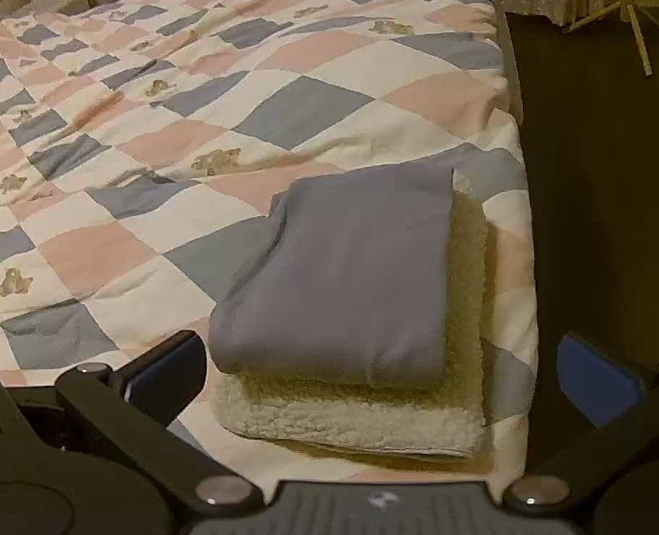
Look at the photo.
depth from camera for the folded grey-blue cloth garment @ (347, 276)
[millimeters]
467
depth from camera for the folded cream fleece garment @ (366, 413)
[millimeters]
440
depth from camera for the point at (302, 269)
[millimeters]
487
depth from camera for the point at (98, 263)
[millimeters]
703
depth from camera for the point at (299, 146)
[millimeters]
757
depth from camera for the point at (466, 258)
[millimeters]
499
